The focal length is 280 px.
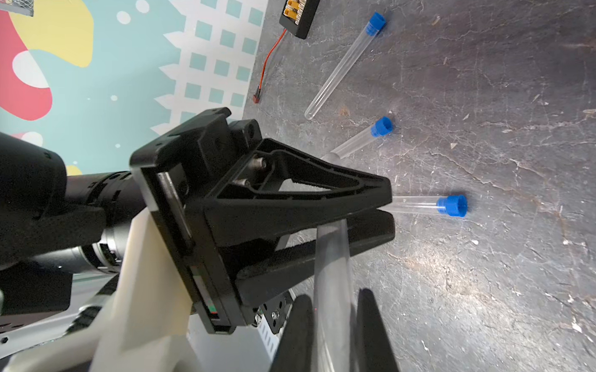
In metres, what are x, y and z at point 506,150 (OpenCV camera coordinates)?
(0.158, -0.025, 0.196)

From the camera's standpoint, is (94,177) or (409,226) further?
(409,226)

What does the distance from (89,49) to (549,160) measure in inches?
26.21

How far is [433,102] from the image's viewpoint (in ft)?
0.802

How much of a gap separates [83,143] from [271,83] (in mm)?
378

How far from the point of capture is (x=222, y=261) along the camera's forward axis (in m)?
0.133

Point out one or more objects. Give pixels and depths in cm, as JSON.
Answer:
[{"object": "table", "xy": [584, 174], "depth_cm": 16.0}]

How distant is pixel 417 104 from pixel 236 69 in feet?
1.617

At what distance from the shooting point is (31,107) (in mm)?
520

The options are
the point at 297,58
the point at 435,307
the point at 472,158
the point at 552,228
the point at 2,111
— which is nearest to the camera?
the point at 552,228

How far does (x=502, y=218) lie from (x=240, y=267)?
19.0 cm

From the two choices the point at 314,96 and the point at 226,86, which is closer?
the point at 314,96

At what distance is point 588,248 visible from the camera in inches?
6.33

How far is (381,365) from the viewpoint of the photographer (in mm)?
67

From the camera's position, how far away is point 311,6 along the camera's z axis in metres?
0.392

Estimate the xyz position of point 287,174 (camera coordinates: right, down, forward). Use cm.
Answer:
(-0.5, -0.7, 16.1)

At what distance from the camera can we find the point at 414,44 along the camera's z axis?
260mm

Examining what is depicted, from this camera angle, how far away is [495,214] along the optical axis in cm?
20.4
